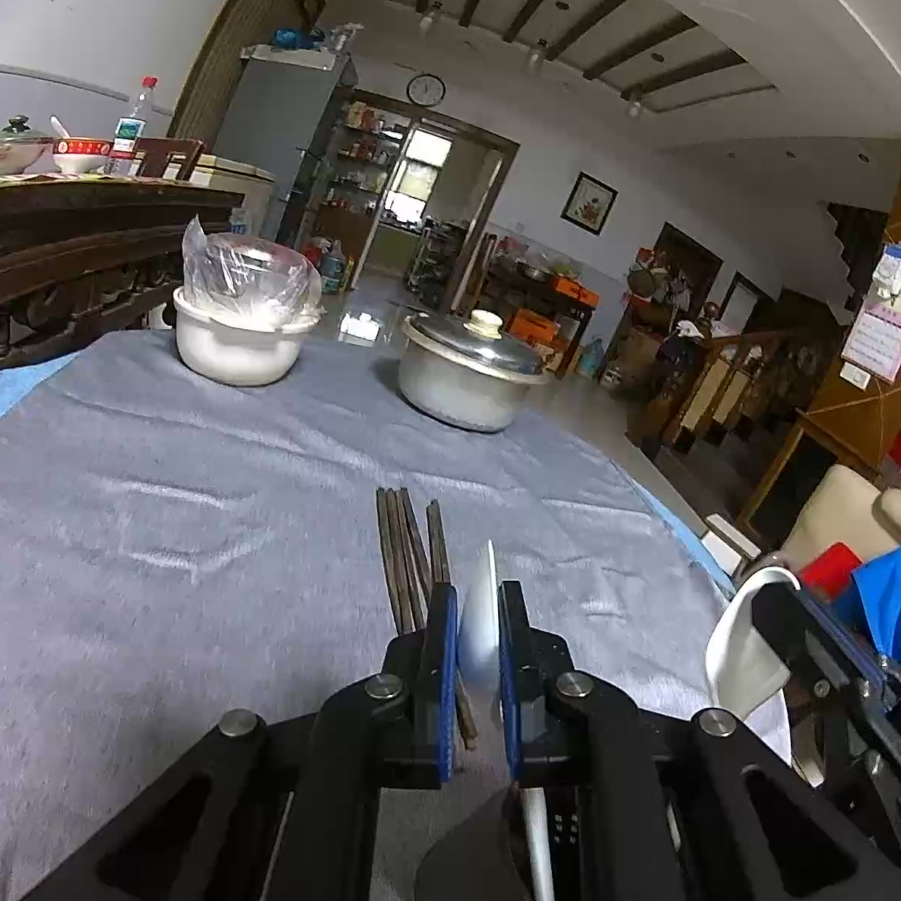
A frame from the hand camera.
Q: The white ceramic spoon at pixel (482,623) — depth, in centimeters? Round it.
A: ~11 centimeters
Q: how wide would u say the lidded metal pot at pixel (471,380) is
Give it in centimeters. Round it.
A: ~20 centimeters
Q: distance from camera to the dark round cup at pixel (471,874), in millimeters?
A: ~159 millimeters
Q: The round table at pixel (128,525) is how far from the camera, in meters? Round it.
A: ~0.25 meters
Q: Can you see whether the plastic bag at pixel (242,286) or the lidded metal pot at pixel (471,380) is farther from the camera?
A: the lidded metal pot
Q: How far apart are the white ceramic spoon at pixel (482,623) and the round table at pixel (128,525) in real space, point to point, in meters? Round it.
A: ~0.27 meters
